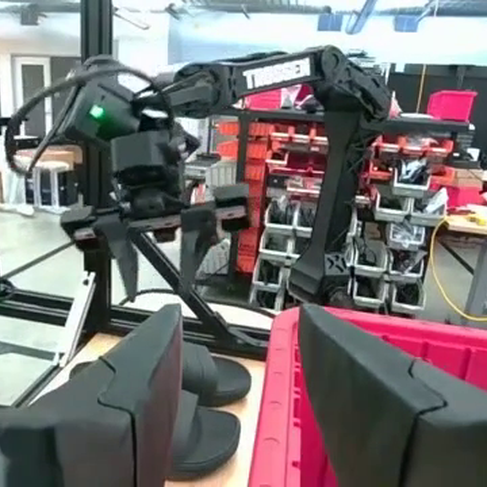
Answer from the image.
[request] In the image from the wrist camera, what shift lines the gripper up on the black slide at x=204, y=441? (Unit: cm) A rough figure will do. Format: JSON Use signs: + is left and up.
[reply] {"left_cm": 0, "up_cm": -31}
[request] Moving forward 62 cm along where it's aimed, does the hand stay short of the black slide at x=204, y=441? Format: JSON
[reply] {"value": false}
